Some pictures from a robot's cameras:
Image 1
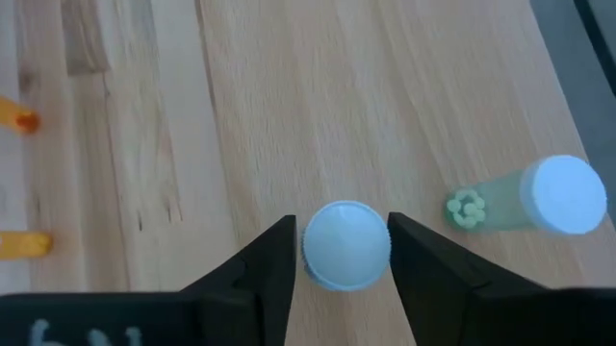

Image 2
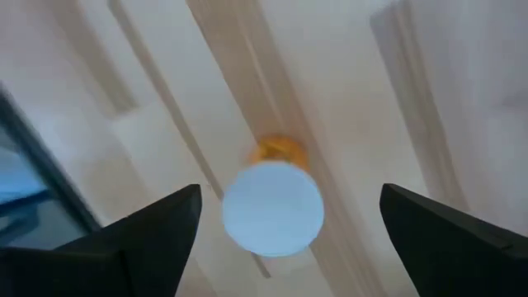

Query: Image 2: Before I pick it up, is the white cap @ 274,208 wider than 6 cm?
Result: Nope.
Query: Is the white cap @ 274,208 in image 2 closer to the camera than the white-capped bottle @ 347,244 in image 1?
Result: Nope.
